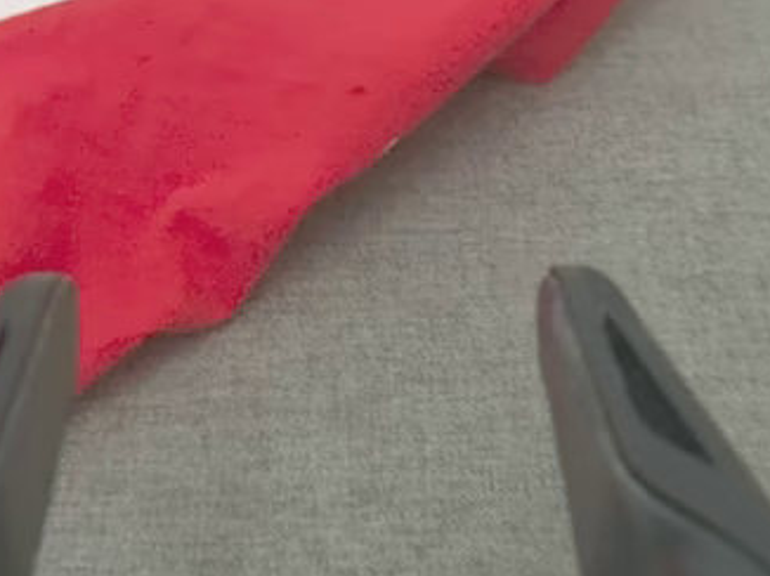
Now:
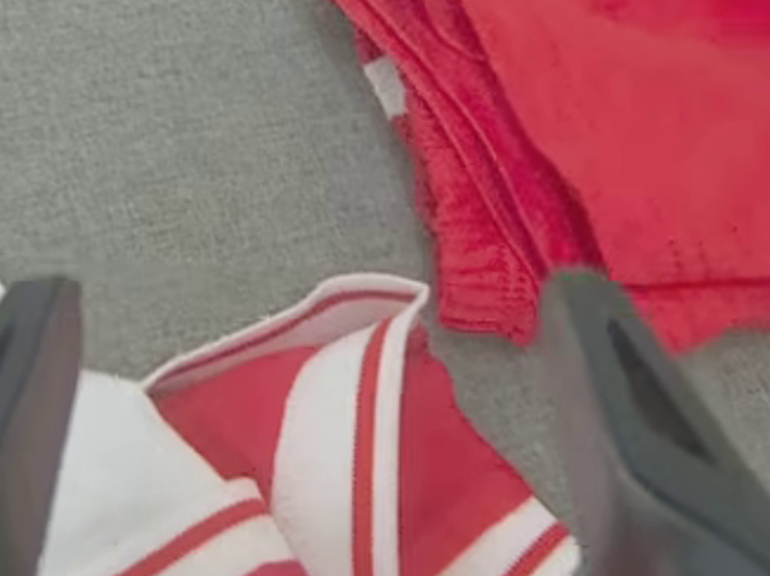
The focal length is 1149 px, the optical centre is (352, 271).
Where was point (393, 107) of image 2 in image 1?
out of view
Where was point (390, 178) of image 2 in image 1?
out of view
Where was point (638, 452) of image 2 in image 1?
on the gripper
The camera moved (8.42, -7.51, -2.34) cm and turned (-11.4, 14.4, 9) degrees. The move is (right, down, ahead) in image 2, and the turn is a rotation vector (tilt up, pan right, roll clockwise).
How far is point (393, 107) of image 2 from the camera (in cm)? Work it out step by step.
Same point in image 1: out of view, so can't triangulate
Depth by eye ≈ 27.3 cm
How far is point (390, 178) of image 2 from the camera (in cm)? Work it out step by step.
Same point in image 1: out of view, so can't triangulate
Depth by eye ≈ 26.6 cm
